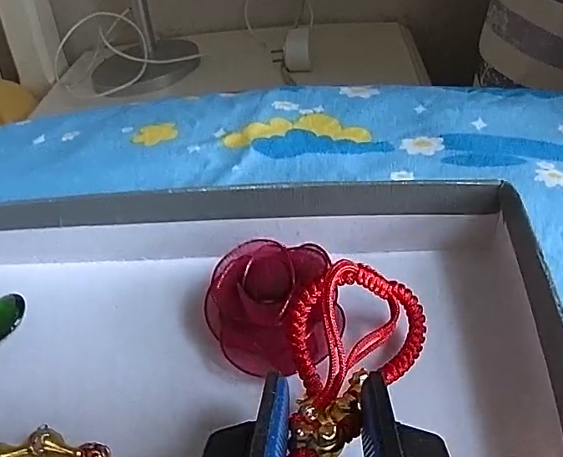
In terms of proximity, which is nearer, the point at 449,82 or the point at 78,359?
the point at 78,359

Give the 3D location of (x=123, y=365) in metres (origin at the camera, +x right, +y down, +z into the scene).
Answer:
(-0.053, 0.044, 0.159)

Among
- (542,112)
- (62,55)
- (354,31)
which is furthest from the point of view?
(62,55)

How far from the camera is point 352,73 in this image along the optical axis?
0.593 m

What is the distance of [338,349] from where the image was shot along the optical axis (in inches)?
5.23

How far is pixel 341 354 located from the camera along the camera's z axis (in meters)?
0.132

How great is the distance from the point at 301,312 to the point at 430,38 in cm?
70.6

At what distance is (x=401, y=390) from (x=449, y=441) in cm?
2.1

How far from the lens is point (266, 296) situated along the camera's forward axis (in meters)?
0.150

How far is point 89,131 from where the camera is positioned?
0.859 ft

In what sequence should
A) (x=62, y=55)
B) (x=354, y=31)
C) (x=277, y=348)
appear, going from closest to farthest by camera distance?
1. (x=277, y=348)
2. (x=354, y=31)
3. (x=62, y=55)

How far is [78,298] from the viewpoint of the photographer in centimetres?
18.1

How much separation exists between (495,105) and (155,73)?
475 mm

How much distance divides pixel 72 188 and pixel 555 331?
20.5 centimetres

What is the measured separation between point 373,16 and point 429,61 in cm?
11.7

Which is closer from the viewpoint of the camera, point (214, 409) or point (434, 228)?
point (214, 409)

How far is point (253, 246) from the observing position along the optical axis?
0.162m

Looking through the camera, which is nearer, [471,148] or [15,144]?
[471,148]

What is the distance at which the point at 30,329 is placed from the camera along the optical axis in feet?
0.568

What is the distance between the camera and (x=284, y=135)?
242 mm

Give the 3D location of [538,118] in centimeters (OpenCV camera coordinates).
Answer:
(13.5, -6.0, 24.5)

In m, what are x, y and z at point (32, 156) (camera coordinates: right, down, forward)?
(-0.134, -0.040, 0.253)

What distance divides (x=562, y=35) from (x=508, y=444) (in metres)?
0.400
